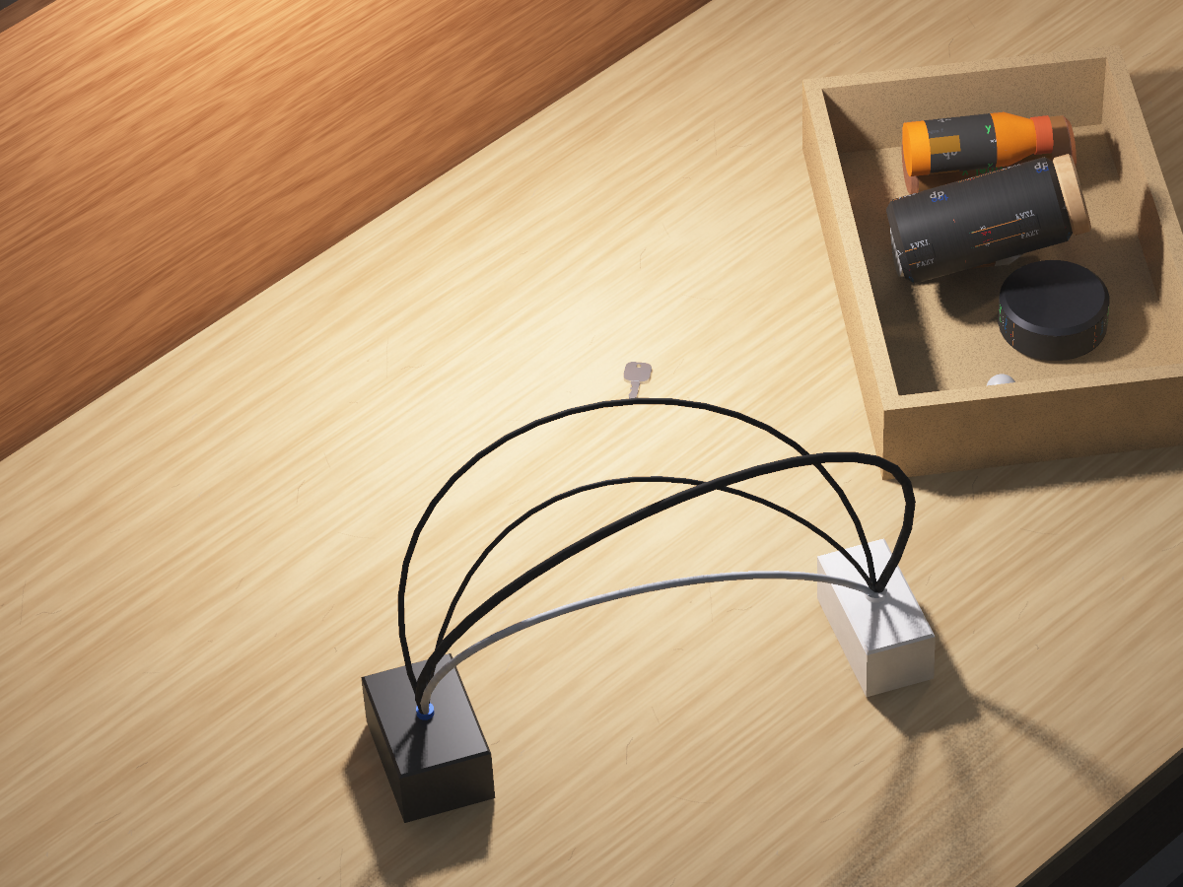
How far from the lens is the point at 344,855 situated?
2.77 meters

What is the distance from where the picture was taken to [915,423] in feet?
9.73

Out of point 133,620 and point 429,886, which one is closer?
point 429,886

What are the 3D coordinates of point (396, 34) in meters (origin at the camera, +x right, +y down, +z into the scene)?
(-0.153, -0.323, 3.135)

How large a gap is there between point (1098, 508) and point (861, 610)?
0.778 feet

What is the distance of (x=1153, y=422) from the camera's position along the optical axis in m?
3.00

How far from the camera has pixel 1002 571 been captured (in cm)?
293.6

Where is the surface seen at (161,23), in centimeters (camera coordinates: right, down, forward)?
(-31.7, -31.0, 293.3)

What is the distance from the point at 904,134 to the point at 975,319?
0.539ft

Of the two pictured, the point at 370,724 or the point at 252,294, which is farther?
the point at 252,294

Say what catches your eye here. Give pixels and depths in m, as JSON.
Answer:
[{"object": "key", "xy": [637, 375], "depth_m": 3.087}, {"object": "jar", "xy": [988, 218], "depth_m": 3.041}]

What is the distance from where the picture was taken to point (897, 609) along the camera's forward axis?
284.7 cm

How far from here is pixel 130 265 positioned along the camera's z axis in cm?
305.2

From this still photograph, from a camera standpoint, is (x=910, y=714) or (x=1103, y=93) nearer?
(x=910, y=714)

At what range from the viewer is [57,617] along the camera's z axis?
2.94 m

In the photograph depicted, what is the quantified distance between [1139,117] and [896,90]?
19.8 cm

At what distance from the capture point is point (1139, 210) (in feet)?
10.37

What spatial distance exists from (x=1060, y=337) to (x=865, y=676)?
1.208 feet
